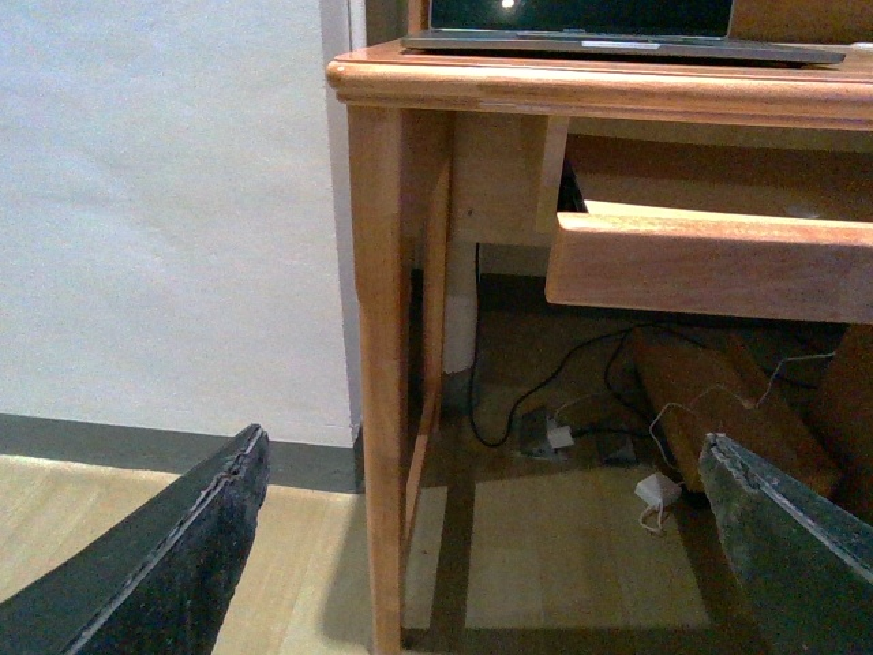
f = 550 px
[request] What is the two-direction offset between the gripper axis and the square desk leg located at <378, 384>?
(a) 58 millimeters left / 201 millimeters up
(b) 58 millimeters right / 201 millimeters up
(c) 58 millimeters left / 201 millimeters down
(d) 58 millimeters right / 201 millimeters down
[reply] c
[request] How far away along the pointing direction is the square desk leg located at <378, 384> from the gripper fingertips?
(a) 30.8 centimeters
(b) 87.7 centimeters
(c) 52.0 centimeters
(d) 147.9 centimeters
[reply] a
